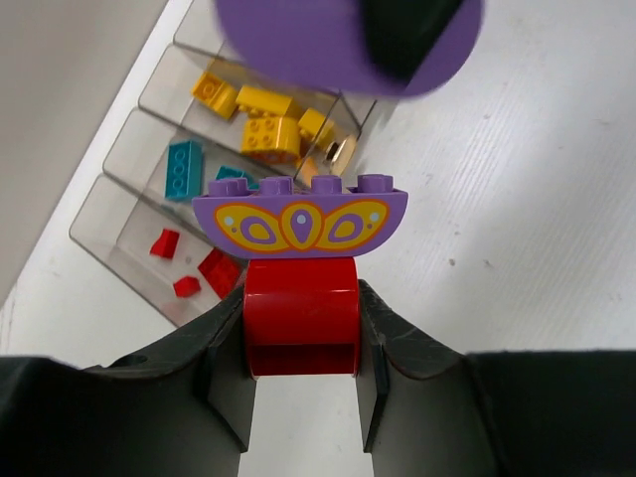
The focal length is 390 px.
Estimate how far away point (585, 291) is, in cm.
27.9
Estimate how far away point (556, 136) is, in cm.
30.7
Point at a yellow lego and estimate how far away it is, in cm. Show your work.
Pixel: (211, 89)
Edges: (197, 81), (236, 107)
Apparent size = √((236 − 197)² + (107 − 81)²) = 47 px
Physical size ≈ 5.4 cm
Depth = focal length × physical size ÷ apparent size = 390 × 5.4 ÷ 47 = 44.8 cm
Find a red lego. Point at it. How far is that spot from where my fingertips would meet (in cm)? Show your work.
Where the fingertips would meet: pixel (305, 286), depth ≈ 14.9 cm
Red lego: pixel (164, 247), depth ≈ 41.4 cm
Ahead = object depth − fingertip depth = 41.4 − 14.9 = 26.5 cm
Right of the fingertips ≈ -16.1 cm
Down from the fingertips ≈ -1.2 cm
Straight-line distance = √(ahead² + right² + down²) = √(26.5² + (-16.1)² + (-1.2)²) = 31.0 cm
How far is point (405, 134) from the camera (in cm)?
35.6
